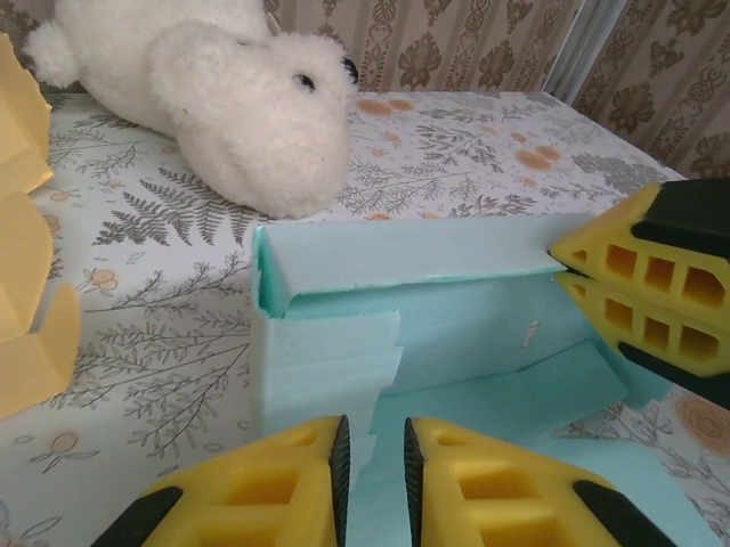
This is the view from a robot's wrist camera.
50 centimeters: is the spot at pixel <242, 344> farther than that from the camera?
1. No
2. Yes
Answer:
1
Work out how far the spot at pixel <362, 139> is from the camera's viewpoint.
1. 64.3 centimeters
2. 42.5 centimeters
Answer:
2
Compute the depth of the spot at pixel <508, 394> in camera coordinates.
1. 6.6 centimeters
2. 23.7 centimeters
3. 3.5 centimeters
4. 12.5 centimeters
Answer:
2
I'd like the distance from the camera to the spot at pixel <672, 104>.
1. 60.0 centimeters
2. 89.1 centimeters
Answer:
1
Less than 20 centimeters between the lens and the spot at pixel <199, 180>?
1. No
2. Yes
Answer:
1
